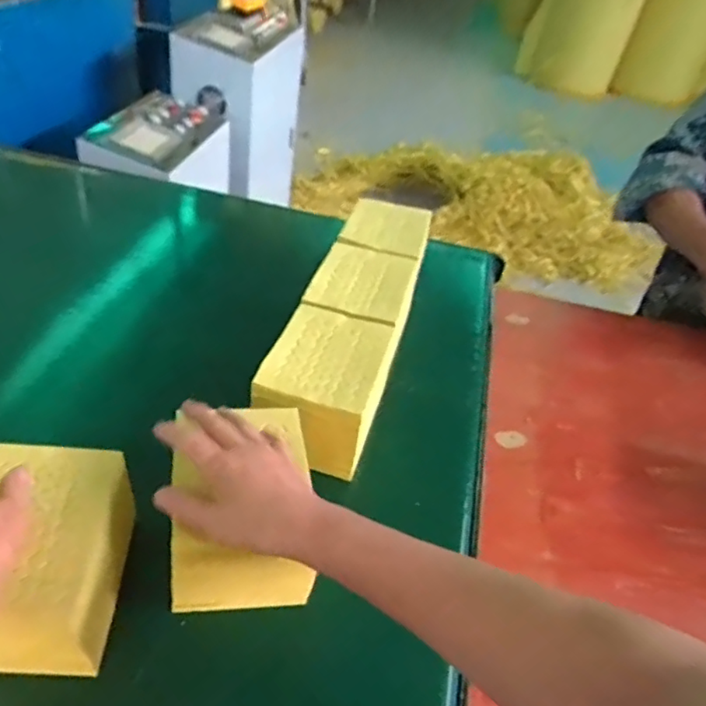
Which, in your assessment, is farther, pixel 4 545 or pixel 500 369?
pixel 500 369

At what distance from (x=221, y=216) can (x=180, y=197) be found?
0.10 m

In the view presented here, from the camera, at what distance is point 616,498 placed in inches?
27.99

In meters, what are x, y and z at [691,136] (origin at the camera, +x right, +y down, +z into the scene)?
(0.568, -0.362, 1.134)

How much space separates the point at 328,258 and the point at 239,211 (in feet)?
1.66

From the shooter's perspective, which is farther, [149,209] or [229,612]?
[149,209]

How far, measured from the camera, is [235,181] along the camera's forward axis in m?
2.15

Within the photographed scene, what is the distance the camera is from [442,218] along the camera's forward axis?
2.85 m

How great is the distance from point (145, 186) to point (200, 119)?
574 mm

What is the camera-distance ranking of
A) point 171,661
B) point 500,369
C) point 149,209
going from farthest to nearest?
point 149,209
point 500,369
point 171,661

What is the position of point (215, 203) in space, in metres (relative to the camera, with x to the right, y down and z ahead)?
(-0.291, -0.310, 1.257)

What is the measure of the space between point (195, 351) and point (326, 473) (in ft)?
2.93

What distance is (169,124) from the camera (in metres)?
1.74

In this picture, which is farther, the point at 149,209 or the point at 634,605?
the point at 149,209

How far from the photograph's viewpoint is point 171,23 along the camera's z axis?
2.38 meters

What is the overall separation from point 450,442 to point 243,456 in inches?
16.09

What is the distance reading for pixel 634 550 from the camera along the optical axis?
651 mm

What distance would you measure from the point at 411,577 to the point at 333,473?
0.29 metres

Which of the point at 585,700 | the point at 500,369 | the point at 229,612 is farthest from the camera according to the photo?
the point at 500,369

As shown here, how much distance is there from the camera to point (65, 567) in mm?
406

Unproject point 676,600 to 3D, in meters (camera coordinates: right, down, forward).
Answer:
(0.319, 0.248, 0.609)

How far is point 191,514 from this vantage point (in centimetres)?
42.4

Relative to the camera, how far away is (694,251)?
1.19 metres
